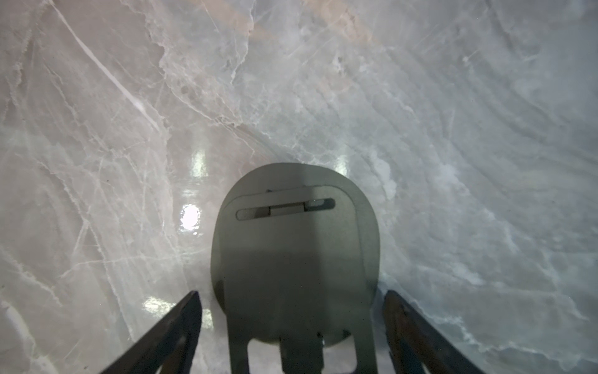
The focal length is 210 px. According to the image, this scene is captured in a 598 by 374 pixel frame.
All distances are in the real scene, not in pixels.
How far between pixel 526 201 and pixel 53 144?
10.26 inches

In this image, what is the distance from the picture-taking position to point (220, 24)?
12.7cm

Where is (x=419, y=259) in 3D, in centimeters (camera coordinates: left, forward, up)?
(-6.2, 10.3, -3.5)

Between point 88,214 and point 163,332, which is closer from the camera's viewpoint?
point 163,332

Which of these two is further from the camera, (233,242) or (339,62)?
(339,62)

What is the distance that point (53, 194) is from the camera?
0.397 feet

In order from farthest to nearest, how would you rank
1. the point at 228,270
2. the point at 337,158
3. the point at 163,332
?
the point at 337,158, the point at 228,270, the point at 163,332

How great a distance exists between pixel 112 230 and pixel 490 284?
0.641ft

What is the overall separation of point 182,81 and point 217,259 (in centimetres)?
9.7

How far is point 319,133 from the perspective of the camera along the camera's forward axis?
0.114 metres

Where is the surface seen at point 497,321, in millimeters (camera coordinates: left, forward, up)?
(-96, 97, -60)

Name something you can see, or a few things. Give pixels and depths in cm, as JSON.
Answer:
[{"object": "marble table", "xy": [453, 161], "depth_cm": 10.8}, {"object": "grey folded phone stand", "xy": [291, 242], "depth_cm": 9.0}]

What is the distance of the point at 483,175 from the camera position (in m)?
0.106

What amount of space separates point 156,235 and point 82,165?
6.1 centimetres

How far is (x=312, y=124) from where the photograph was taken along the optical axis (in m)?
0.115

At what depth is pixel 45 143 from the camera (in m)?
0.125

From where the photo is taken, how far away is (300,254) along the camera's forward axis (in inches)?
3.53

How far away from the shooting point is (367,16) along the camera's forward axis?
0.121 metres
